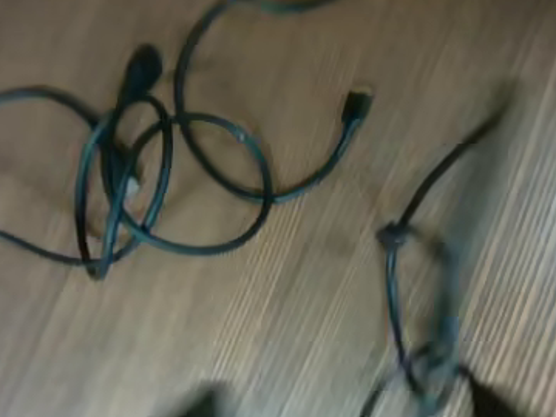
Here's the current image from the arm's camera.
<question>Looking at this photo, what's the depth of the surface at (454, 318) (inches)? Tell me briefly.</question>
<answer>12.3 inches, roughly.</answer>
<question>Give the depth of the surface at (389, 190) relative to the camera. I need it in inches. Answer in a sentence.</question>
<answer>It's roughly 13.0 inches from the lens.</answer>
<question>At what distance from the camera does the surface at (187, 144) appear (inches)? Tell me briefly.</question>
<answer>Roughly 14.2 inches.</answer>
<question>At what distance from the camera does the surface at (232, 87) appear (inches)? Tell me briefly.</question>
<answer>Approximately 14.1 inches.</answer>
